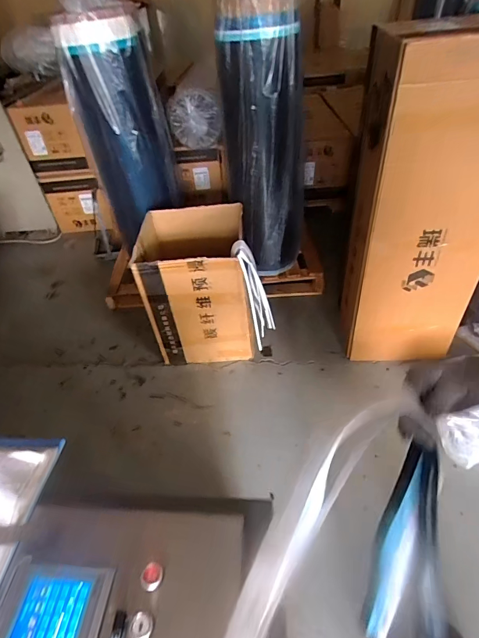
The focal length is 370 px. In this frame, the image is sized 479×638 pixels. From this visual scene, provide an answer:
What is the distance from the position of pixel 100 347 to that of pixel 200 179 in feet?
4.342

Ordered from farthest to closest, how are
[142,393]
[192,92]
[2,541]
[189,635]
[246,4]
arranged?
1. [192,92]
2. [142,393]
3. [246,4]
4. [2,541]
5. [189,635]

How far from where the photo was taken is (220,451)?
143.0cm

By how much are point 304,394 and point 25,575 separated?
3.986 ft

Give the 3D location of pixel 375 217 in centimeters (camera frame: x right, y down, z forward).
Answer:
(50.2, -37.5, 137.1)

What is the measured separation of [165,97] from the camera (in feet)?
6.503

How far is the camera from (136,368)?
1.735 m

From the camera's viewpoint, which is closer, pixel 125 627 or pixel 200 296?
pixel 125 627

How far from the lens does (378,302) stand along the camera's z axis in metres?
1.558

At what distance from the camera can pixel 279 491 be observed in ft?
4.284

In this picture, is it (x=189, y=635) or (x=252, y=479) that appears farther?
(x=252, y=479)

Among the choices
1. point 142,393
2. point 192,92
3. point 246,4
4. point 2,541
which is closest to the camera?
point 2,541

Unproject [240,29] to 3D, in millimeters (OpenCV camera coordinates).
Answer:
(5, -1034, 1322)

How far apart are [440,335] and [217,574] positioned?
58.07 inches

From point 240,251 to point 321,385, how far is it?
0.691 meters

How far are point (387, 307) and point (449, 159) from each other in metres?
0.589

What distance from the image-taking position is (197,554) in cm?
54.0

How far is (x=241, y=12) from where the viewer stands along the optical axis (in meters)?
1.251

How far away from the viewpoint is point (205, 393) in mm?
1585

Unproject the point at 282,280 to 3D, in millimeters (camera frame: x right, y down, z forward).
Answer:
(234, -209, 2032)

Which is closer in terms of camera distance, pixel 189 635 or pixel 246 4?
pixel 189 635

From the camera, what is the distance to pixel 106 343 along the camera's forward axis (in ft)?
6.244

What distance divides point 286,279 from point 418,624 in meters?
1.483
